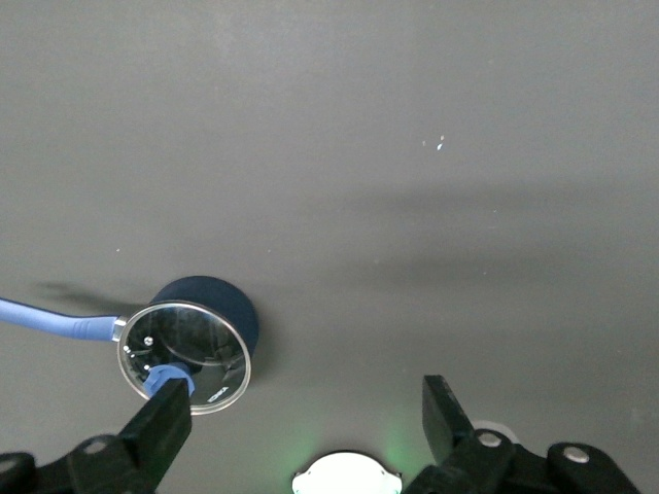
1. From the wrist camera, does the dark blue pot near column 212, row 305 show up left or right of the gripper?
Pretty sure it's left.
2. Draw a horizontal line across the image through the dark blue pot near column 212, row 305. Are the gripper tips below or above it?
The gripper tips appear below the dark blue pot near column 212, row 305 in the image.
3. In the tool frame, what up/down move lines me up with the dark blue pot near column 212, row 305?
Go 3.7 centimeters down.
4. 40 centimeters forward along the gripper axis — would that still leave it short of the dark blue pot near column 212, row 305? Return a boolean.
false
